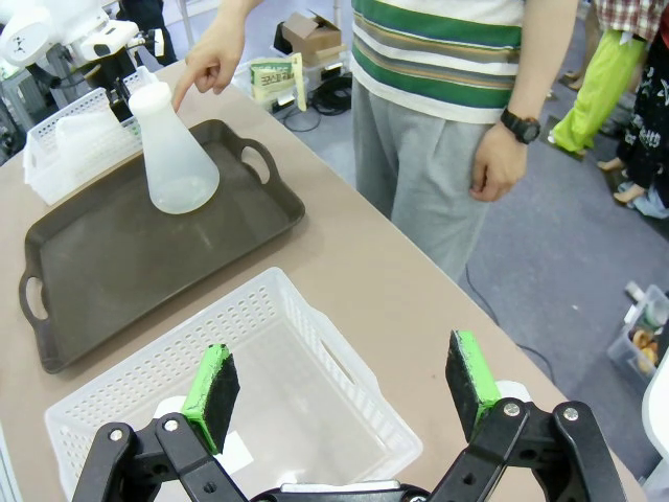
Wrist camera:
### Which of the surface at (310, 72) and the surface at (279, 475) is at the front, depth-wise?
The surface at (279, 475).

### What's the camera depth reading for the surface at (71, 401) (millimeters)?
284 mm.

### what depth is the surface at (401, 44) at
I need it in millimeters.
473 mm.

### How far does the surface at (279, 475) sit from the surface at (258, 400) (millimeters)?
79 mm.

### Please report the distance between the lens and the surface at (503, 56). I need it in millimeters.
427 mm.

### Which one is deeper in the image, the surface at (395, 477) or the surface at (258, 400)?
The surface at (258, 400).

